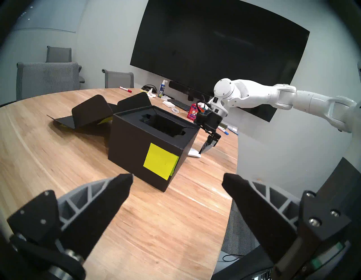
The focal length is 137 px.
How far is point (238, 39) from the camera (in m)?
1.120
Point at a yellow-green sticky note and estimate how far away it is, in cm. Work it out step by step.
Location: (161, 164)
Edges: (146, 155), (174, 168)
Size in pixels = √((174 - 146)² + (168 - 155)²) = 31 px
Real size ≈ 8.1 cm
Distance = focal length × real size / size in pixels = 137 × 8.1 / 31 = 35.8 cm
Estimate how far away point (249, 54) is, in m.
1.124
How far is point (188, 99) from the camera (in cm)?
153.9
